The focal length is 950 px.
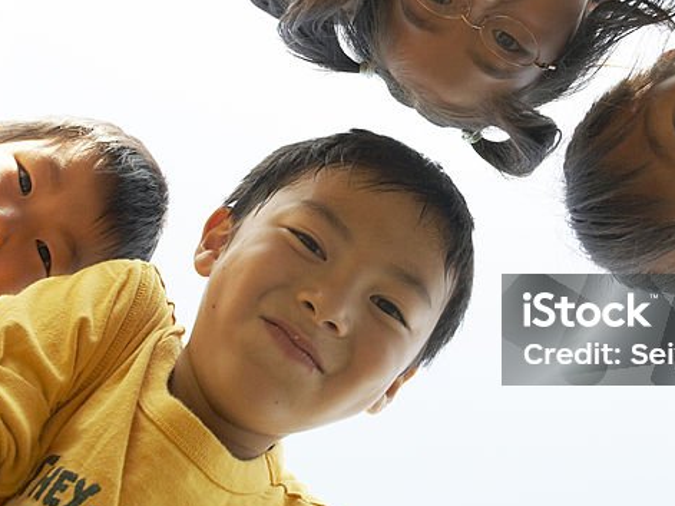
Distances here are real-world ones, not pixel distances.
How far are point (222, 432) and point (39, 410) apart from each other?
0.14 meters

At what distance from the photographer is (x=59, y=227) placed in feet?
3.21

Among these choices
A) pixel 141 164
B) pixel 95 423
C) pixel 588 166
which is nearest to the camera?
pixel 95 423

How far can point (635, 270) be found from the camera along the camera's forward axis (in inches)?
35.9

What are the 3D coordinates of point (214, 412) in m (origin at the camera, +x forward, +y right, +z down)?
(0.78, -0.10, 0.13)

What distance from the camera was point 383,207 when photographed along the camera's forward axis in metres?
0.79

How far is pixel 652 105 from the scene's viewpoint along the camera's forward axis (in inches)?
31.4

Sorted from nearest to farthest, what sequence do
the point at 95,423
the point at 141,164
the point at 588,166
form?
the point at 95,423, the point at 588,166, the point at 141,164

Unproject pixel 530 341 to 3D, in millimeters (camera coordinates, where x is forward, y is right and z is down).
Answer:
(1139, 230, 104)

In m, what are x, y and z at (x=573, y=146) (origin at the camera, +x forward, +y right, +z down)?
(0.88, 0.22, -0.10)

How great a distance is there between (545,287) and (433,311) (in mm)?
334

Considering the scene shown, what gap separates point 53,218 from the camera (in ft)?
3.20

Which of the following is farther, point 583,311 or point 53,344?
point 583,311

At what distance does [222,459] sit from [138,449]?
64 millimetres

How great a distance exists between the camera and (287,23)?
104 centimetres

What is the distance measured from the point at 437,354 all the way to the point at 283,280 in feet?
0.87

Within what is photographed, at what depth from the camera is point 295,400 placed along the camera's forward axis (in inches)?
29.1

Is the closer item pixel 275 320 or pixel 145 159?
pixel 275 320

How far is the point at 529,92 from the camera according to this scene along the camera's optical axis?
936mm

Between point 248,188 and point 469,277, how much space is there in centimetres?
23

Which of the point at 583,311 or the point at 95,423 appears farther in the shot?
the point at 583,311

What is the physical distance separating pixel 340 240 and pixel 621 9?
396 millimetres

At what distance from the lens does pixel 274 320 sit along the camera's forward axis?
746mm
